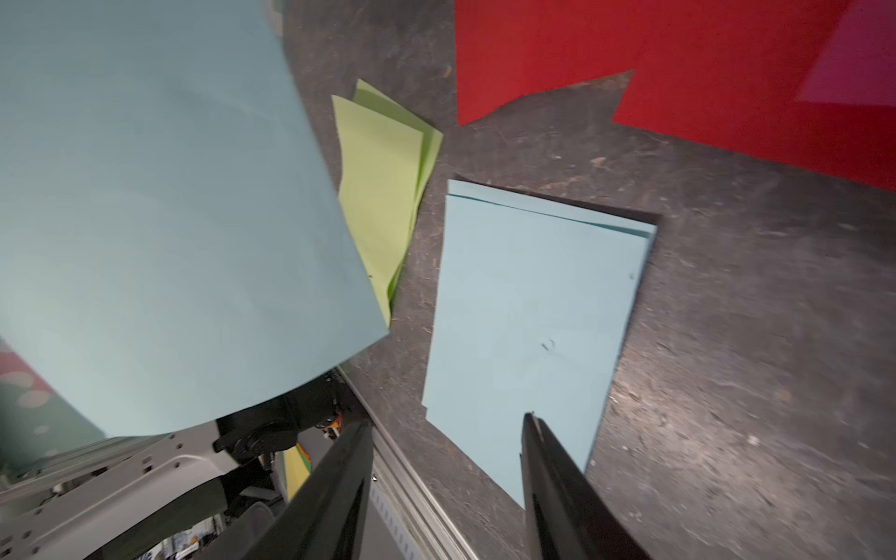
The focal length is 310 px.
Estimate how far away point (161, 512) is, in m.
0.35
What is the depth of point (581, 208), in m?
0.18
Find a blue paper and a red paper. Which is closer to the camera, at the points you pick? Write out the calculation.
Blue paper: at (542, 263), depth ≈ 20.9 cm
Red paper: at (729, 57), depth ≈ 13.4 cm
Depths: 13.4 < 20.9
Answer: red paper
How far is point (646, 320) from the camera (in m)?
0.17
